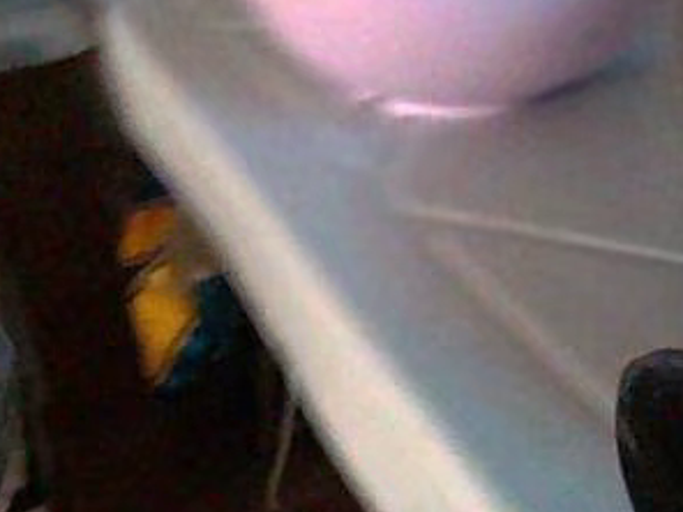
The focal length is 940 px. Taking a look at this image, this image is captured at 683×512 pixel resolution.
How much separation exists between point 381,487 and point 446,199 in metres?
0.073

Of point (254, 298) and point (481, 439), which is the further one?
point (254, 298)

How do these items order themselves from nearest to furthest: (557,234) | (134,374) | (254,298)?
(557,234)
(254,298)
(134,374)

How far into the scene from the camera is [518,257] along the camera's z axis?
0.208 meters

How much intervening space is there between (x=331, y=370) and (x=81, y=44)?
0.237 meters

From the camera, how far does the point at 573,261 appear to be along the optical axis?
205 mm

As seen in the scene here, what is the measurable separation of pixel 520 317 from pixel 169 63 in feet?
0.619

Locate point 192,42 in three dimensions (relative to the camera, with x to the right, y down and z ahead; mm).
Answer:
(-55, -78, 342)

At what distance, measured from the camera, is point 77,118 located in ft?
1.362

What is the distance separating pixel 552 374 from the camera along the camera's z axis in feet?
0.579

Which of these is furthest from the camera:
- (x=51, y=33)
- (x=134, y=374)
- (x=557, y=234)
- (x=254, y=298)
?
(x=134, y=374)

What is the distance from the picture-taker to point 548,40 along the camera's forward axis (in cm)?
23.8

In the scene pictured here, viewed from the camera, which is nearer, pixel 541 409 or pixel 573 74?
pixel 541 409

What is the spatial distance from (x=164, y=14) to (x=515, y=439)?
0.863 feet

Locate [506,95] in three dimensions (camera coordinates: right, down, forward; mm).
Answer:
(43, -43, 258)

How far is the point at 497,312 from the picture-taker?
0.633ft

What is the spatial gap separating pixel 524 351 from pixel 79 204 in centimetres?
31.4

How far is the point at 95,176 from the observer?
442 millimetres

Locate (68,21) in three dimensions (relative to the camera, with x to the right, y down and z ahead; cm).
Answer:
(-11.4, -9.7, 38.6)

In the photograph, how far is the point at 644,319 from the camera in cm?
18.8

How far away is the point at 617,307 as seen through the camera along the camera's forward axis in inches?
7.53

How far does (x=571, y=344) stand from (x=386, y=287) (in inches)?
1.68

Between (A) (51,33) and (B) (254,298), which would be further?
(A) (51,33)
